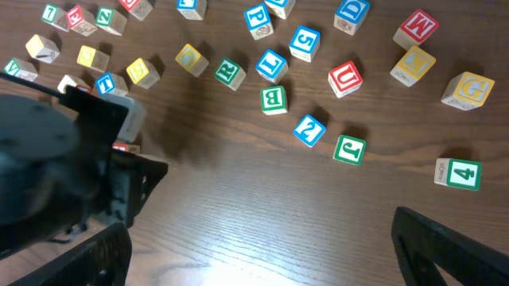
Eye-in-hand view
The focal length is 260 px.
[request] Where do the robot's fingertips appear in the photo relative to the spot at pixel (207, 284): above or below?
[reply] Above.
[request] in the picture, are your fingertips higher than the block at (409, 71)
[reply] No.
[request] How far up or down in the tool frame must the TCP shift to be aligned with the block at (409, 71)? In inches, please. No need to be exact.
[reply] Up: 1 in.
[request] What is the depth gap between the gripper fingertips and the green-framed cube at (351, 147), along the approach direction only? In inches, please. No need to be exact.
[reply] 8 in.
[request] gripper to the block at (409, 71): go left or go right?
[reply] Right.
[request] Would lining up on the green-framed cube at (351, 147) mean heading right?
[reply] Yes.
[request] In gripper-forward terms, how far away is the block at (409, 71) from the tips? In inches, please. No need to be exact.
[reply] 9 in.
